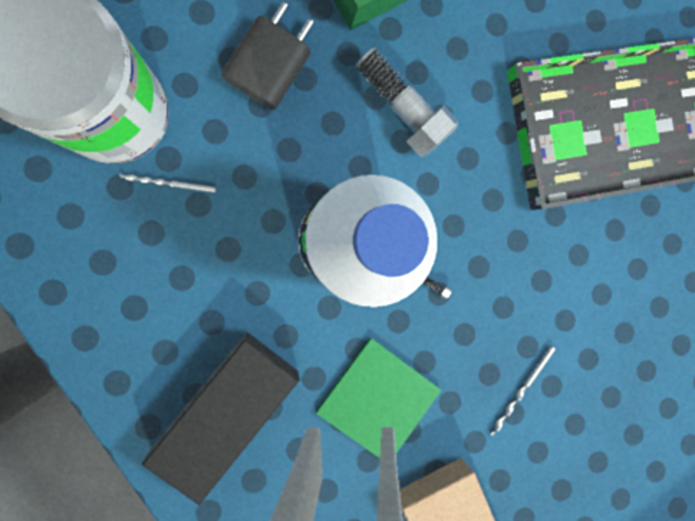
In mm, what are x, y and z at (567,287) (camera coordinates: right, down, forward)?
(160, 20, 426)

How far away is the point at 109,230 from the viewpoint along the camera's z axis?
38.8 centimetres

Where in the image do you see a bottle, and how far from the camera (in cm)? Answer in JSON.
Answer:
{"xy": [376, 240], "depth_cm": 24.2}

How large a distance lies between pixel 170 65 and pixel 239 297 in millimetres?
155

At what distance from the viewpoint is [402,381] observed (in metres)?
0.408

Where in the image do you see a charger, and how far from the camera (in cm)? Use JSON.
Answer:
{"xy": [267, 59], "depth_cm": 37.8}

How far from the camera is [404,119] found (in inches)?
15.37

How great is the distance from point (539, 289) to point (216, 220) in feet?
0.750

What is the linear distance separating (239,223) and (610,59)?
0.289m

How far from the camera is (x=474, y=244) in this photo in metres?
0.417

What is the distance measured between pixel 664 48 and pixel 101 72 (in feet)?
1.209

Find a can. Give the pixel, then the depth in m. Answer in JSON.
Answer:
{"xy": [62, 71], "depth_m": 0.266}

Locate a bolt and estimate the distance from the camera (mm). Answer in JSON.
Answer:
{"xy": [438, 287], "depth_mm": 407}

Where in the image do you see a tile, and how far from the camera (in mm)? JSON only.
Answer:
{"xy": [378, 398], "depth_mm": 407}

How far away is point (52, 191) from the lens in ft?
1.258

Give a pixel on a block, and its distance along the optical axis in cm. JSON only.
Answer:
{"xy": [221, 418], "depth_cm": 37.0}

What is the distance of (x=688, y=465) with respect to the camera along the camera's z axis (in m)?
0.442

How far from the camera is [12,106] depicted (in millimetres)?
264

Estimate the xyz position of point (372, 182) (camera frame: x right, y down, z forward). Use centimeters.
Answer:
(1.2, -3.7, 28.4)

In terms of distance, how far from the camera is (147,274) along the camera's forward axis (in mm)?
392
